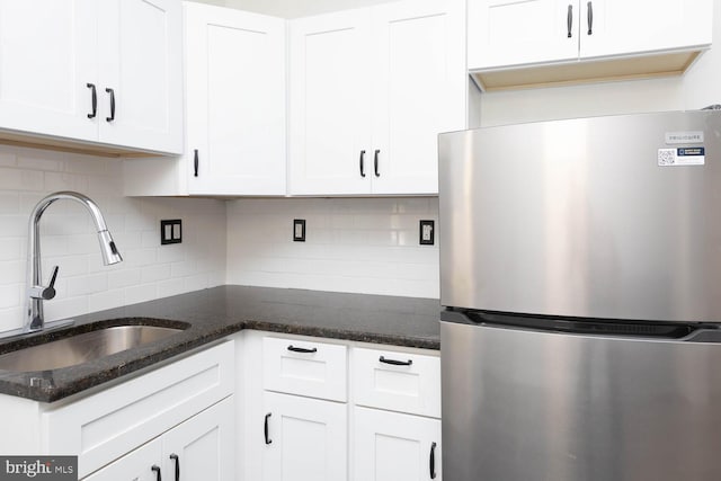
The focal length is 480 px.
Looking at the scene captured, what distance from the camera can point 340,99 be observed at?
1945 millimetres

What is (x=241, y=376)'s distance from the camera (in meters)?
1.79

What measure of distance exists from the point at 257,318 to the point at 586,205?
117cm

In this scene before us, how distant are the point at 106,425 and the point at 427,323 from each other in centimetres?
102

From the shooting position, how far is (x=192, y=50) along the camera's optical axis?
1875mm

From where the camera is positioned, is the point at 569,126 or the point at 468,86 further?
the point at 468,86

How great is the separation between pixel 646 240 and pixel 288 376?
121 centimetres

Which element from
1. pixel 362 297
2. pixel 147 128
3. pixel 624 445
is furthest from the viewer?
pixel 362 297

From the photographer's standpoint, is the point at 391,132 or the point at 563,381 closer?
the point at 563,381

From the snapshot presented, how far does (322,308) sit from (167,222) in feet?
2.75

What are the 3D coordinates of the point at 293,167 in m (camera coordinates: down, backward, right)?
(-0.31, -2.05, -0.28)

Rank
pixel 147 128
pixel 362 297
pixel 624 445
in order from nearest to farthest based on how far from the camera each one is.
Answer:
pixel 624 445 < pixel 147 128 < pixel 362 297

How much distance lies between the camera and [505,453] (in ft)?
4.23

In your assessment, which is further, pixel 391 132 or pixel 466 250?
pixel 391 132

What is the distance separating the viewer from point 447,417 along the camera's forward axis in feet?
4.53

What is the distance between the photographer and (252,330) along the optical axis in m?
1.78

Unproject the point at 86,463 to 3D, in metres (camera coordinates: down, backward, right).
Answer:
(0.55, -1.19, -0.68)

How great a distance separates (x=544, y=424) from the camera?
1.24 metres

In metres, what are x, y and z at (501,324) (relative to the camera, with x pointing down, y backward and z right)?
(0.23, -1.32, 0.39)

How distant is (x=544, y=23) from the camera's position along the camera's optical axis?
5.41 feet

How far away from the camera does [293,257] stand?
243 cm

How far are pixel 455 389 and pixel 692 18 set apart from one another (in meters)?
1.35

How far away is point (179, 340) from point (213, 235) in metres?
1.09
